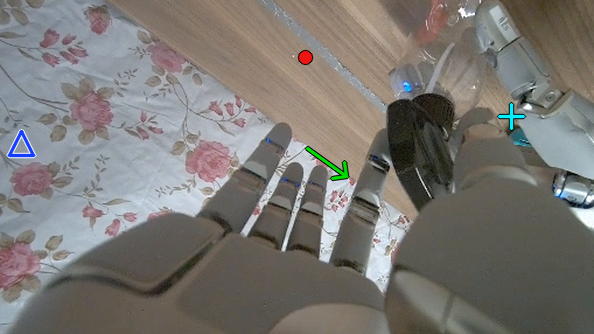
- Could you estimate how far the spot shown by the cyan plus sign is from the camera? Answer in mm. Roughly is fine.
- 311 millimeters
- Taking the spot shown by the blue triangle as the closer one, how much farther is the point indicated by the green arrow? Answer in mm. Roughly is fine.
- 238 millimeters
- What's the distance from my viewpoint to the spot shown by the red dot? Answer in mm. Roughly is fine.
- 397 millimeters
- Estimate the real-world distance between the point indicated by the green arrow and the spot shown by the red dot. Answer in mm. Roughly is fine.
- 360 millimeters
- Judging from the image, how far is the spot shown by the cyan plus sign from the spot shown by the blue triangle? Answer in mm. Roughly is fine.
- 705 millimeters
